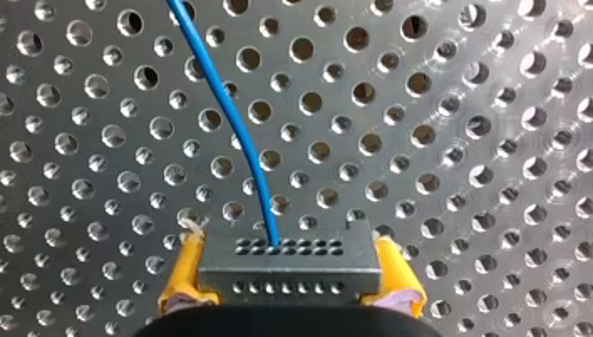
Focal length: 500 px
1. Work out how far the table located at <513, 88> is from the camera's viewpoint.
18.7 cm
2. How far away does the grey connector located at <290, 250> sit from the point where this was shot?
13.8 cm
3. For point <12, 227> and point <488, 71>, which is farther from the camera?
Point <12, 227>
